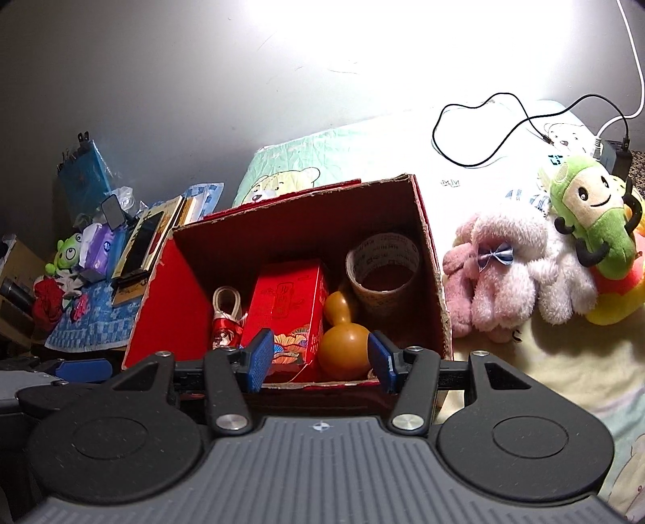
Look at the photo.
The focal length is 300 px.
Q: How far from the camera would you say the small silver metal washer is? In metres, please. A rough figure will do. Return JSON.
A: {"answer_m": null}
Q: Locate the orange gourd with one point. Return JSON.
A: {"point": [343, 339]}
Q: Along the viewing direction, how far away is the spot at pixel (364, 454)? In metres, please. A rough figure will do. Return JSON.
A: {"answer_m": 0.05}
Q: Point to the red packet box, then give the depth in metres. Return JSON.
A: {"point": [286, 310], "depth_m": 0.30}
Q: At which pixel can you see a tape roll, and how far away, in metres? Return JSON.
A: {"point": [382, 273], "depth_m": 0.34}
